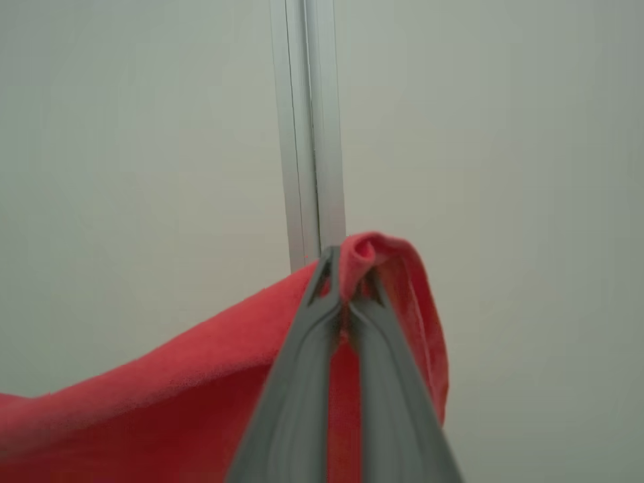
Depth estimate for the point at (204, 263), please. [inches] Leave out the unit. 16.7
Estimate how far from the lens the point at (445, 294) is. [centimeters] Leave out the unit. 36.0
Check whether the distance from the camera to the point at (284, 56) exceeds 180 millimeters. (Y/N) Y.
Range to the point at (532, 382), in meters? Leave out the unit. 0.350
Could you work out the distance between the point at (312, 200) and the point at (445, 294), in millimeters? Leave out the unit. 189
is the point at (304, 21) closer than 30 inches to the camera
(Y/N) Y.
